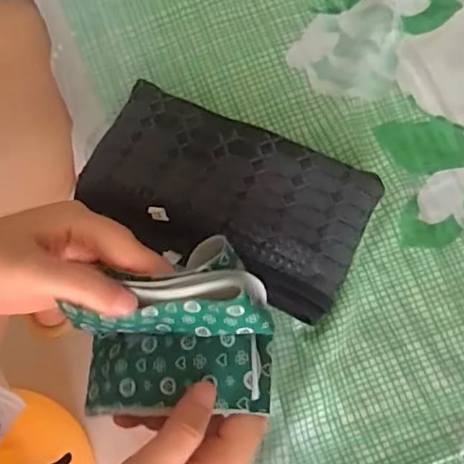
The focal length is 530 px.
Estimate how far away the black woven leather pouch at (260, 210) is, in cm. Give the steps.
Opposite edges: (96, 144), (354, 256)
Real span ≈ 18.8 cm
Span in pixels = √((354 − 96)² + (256 − 144)²) = 281 px
Distance from the camera = focal length × real span ÷ span in pixels = 530 × 18.8 ÷ 281 = 35.5 cm
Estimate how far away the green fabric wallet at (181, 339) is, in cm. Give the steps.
Opposite edges: (65, 319), (273, 320)
Real span ≈ 11.0 cm
Span in pixels = √((273 − 65)² + (320 − 319)²) = 208 px
Distance from the camera = focal length × real span ÷ span in pixels = 530 × 11.0 ÷ 208 = 28.0 cm
